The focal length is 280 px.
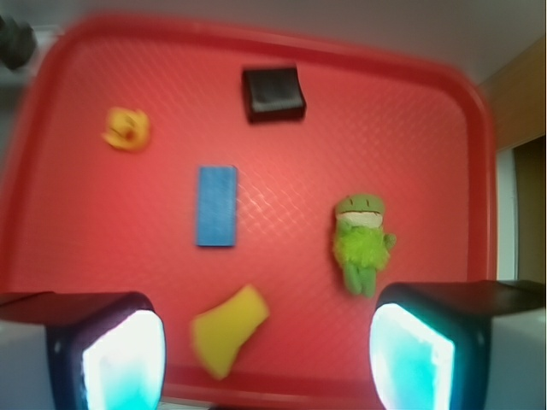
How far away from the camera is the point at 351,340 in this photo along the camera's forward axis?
222 millimetres

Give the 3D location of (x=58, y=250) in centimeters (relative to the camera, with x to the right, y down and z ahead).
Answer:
(-16.1, 3.3, 21.7)

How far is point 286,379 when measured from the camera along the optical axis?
21.2 centimetres

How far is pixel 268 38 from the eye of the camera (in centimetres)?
24.5

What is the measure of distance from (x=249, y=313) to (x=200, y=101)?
182mm

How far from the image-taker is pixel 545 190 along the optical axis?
8.73 inches

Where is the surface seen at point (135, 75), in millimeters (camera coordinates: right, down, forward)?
(-112, -120, 246)

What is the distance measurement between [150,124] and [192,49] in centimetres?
8.2

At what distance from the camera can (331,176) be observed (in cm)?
24.3

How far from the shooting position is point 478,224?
238 millimetres

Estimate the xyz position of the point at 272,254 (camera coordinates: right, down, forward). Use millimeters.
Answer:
(10, 37, 229)

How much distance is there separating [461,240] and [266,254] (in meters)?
0.176

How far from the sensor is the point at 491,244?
0.227 m

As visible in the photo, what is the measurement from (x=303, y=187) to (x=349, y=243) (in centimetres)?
6.3

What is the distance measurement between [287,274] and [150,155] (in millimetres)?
151

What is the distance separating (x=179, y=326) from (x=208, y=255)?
5.9 centimetres

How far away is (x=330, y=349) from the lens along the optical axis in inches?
8.65

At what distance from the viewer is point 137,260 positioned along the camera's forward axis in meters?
0.221
